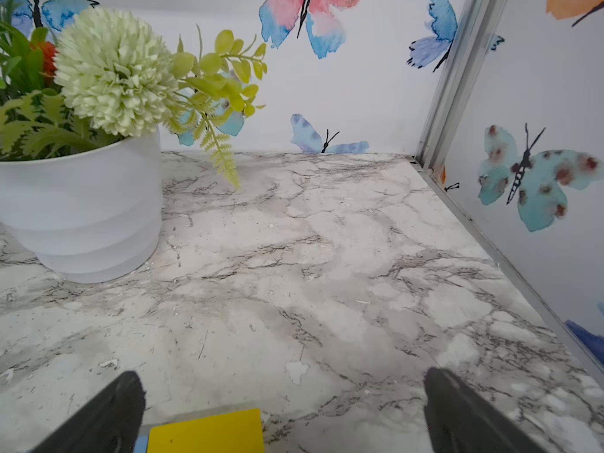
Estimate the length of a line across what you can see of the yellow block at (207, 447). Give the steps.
True span ≈ 6.0 cm
Edge pixels: (148, 447), (263, 447)
Span in pixels = 263 - 148 = 115 px
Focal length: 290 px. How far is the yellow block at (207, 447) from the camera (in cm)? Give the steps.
Depth = focal length · true span / span in pixels = 290 · 6.0 / 115 = 15.1 cm
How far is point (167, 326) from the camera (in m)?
0.221
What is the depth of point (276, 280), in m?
0.261
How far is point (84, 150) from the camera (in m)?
0.192
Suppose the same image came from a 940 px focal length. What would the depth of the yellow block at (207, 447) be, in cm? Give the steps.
Depth = focal length · true span / span in pixels = 940 · 6.0 / 115 = 49.0 cm
